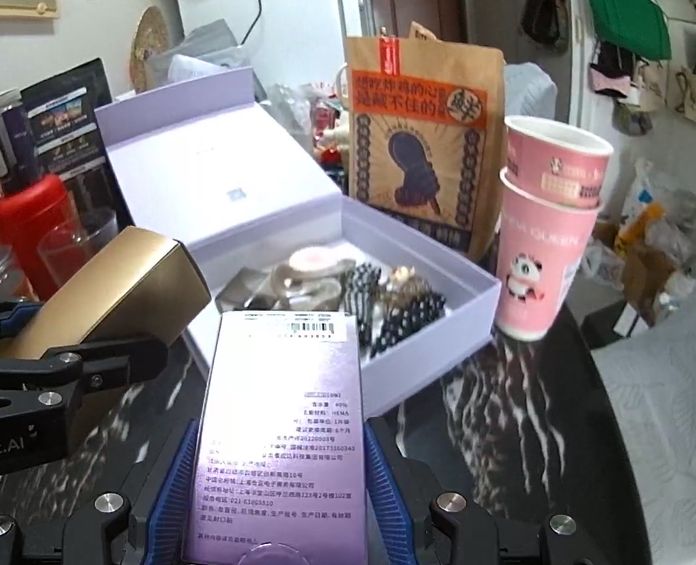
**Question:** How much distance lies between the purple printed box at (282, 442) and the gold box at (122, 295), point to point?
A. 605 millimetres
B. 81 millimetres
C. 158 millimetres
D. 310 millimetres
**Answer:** B. 81 millimetres

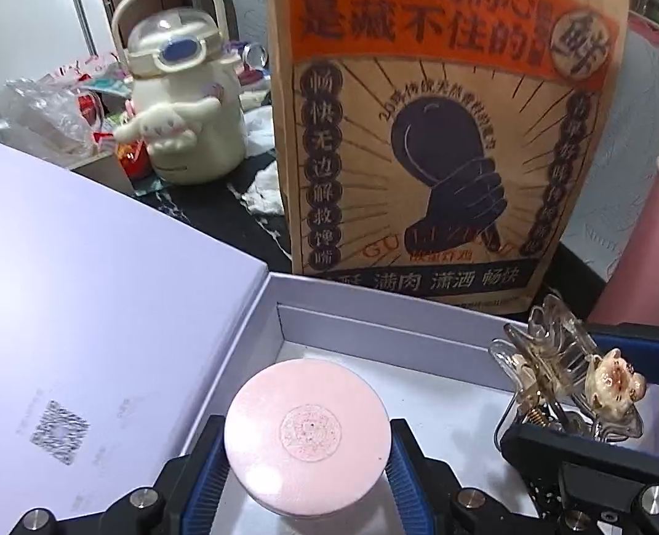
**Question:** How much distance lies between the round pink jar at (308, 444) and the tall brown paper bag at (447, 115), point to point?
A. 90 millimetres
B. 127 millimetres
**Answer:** B. 127 millimetres

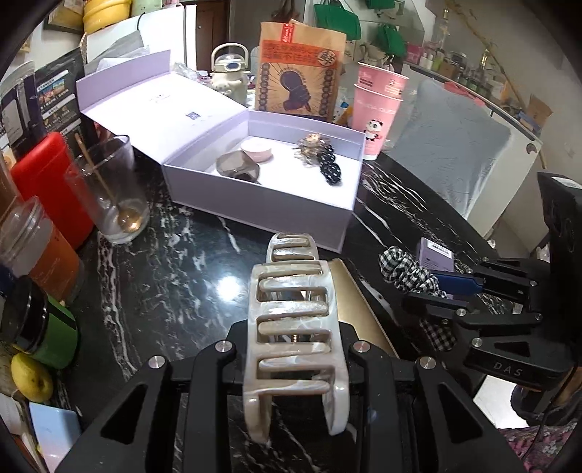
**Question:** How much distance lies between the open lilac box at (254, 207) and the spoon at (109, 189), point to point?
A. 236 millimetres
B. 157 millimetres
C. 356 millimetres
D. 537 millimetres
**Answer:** B. 157 millimetres

